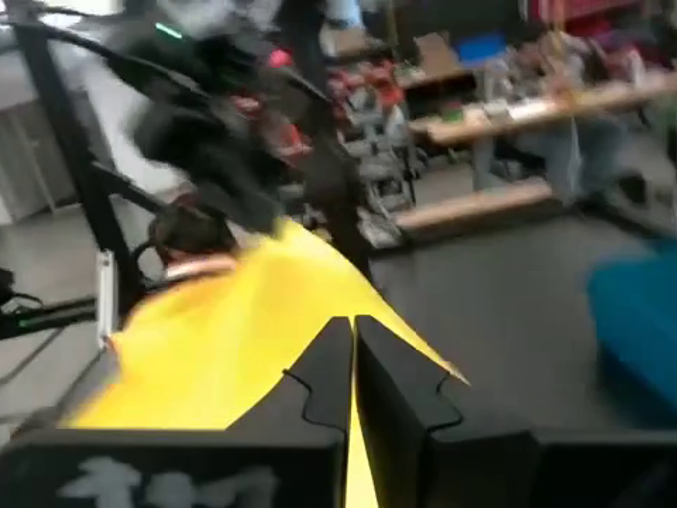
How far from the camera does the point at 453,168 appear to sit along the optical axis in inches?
143.18

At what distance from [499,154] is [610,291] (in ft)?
9.365

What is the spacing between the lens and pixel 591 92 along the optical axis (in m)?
2.198

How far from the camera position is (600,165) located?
2.636 metres

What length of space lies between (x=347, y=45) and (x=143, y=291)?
1.669 m

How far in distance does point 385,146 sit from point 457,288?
1755 millimetres

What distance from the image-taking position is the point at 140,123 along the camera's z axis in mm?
334

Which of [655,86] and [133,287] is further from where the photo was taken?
[655,86]

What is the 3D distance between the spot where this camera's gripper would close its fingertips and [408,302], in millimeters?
446

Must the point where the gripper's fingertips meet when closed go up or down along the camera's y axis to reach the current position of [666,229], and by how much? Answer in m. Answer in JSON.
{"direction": "up", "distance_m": 0.049}

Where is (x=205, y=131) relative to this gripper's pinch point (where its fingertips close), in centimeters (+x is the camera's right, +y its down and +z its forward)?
(-10.7, -11.4, 24.0)

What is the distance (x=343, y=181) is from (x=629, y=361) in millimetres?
410

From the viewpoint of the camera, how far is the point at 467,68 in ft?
11.522

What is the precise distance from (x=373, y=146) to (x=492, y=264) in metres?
1.694

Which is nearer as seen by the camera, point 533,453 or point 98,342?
point 533,453

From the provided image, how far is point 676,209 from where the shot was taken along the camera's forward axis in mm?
2610

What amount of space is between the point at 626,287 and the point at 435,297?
0.192 meters

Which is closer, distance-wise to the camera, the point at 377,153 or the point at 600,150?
the point at 377,153

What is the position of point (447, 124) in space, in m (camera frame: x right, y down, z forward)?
(0.528, -0.629, 2.273)

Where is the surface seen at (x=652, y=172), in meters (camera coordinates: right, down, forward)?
(1.997, -0.518, 3.055)

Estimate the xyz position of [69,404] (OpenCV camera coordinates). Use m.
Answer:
(-0.294, 0.164, 0.475)

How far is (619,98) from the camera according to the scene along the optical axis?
6.712 feet

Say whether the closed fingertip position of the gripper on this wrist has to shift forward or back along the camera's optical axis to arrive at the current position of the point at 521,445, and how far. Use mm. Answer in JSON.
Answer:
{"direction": "back", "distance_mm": 70}

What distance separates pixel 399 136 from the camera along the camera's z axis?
2213mm

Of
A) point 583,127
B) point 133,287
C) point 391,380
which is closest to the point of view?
point 391,380

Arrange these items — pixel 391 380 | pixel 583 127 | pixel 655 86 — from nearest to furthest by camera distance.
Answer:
pixel 391 380
pixel 655 86
pixel 583 127

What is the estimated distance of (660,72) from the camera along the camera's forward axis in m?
2.257
